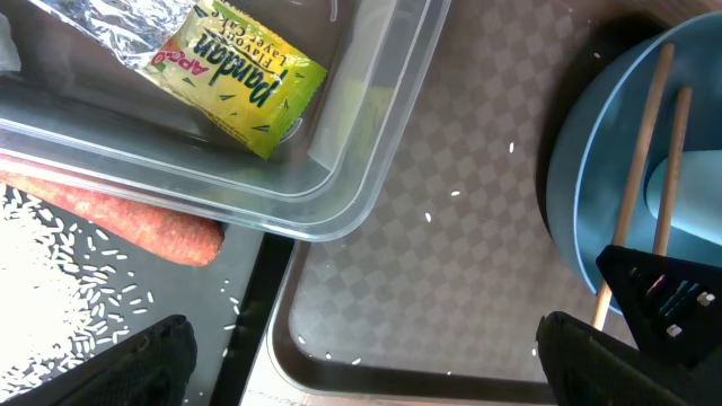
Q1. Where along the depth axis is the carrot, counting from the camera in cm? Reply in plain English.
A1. 17 centimeters or so.

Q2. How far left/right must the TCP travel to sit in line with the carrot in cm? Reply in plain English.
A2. It's 9 centimeters left.

